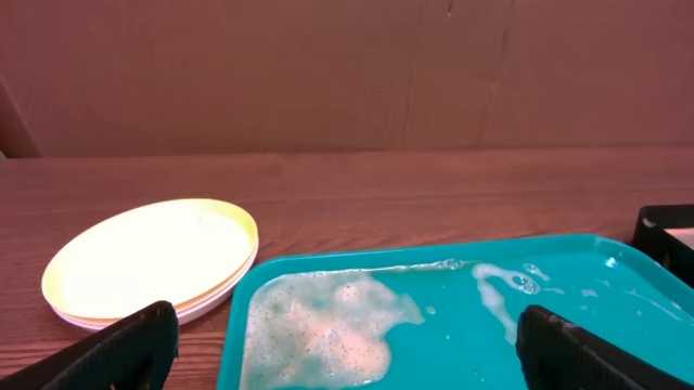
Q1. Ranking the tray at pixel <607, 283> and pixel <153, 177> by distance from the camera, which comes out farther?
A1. pixel <153, 177>

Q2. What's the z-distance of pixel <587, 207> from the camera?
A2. 18.8 inches

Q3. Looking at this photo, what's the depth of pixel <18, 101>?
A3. 22.6 inches

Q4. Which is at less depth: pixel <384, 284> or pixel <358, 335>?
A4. pixel <358, 335>

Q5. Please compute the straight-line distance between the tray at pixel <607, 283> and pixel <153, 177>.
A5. 23.6 inches

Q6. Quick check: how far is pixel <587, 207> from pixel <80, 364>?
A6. 22.0 inches

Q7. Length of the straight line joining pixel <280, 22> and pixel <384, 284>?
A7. 16.1 inches

